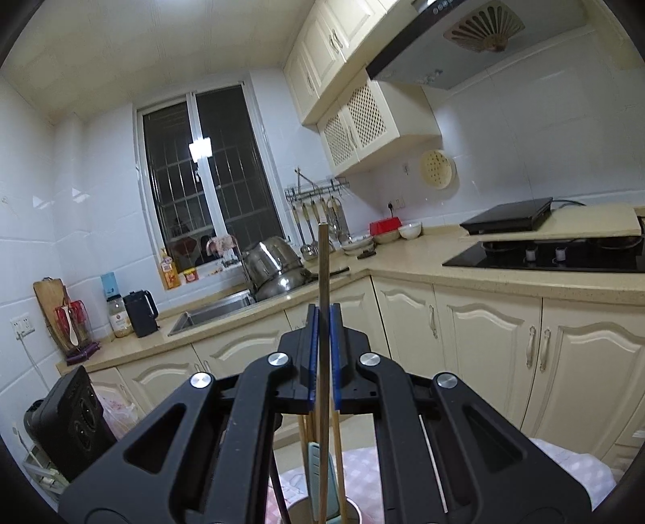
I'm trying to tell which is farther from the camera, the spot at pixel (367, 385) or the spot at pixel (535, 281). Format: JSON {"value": "spot at pixel (535, 281)"}
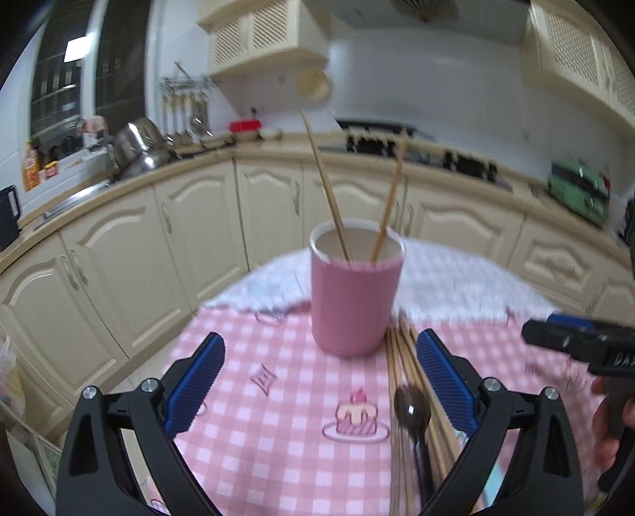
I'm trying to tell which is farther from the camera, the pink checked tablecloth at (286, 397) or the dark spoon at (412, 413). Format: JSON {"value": "pink checked tablecloth"}
